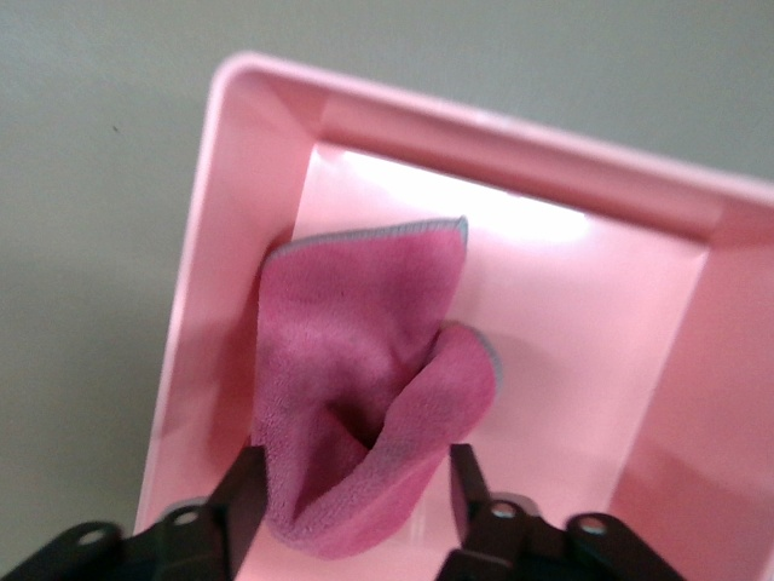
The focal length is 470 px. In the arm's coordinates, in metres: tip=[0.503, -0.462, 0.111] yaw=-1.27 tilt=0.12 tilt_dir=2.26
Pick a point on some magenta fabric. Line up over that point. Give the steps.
Magenta fabric: pixel (371, 384)
Spot straight below the gripper: (384, 381)
Offset right in the picture ≈ -0.007 m
Offset up in the picture ≈ -0.001 m
Picture right, in the arm's axes = (cos(yaw), sin(yaw)) = (cos(-1.27), sin(-1.27)) = (0.296, -0.955)
Picture up, in the arm's axes = (-sin(yaw), cos(yaw)) = (0.955, 0.296)
Move = offset right * picture right + offset up * picture up = -0.007 * (0.296, -0.955) + (-0.001) * (0.955, 0.296) = (-0.003, 0.006) m
New position = tip + move = (0.503, -0.462) + (-0.003, 0.006) = (0.500, -0.456) m
Distance to move = sqrt((-0.003)^2 + 0.006^2) = 0.007 m
Lined up before the move (within 0.02 m)? 0.007 < 0.02, so yes
